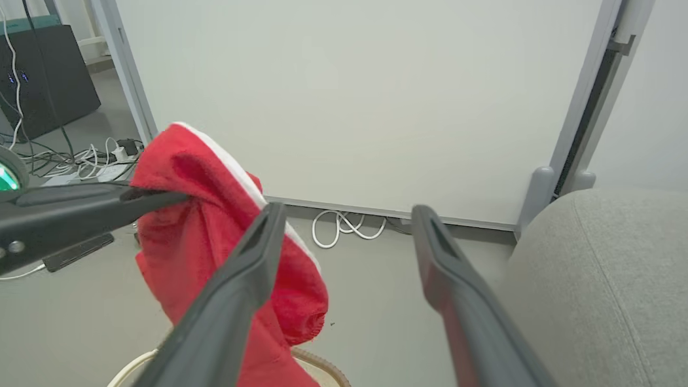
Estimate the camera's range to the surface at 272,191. Roughly 87.9 cm
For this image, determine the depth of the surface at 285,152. Roughly 80.3 cm
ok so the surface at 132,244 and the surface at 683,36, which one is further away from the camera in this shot The surface at 132,244
